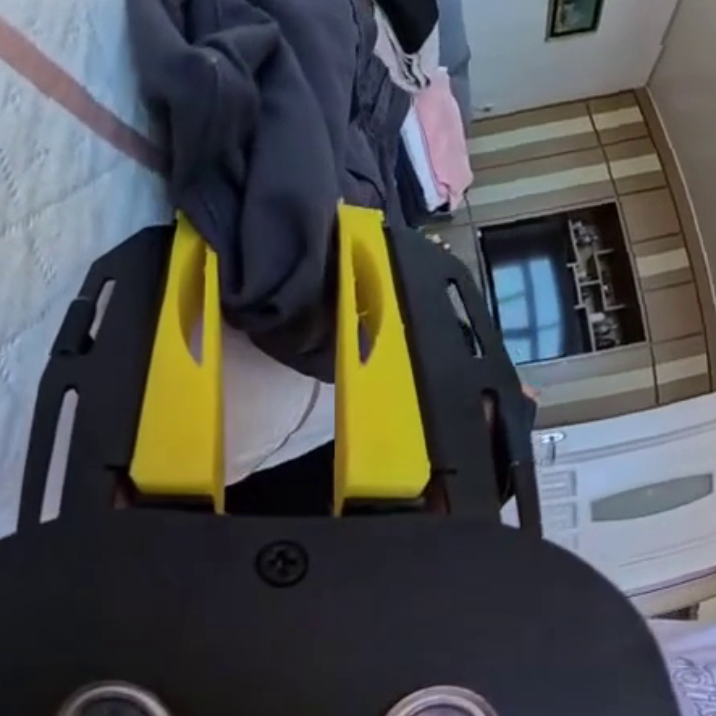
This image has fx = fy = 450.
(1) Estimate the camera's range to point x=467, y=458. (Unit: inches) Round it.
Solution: around 3 inches
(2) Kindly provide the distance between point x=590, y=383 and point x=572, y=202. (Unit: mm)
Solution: around 1651 millimeters
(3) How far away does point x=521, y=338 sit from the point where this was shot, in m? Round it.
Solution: around 4.23 meters
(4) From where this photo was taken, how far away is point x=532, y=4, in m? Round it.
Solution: around 2.51 meters
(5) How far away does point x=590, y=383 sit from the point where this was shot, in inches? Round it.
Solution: around 156 inches
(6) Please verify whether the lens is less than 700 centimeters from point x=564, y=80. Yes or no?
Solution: yes
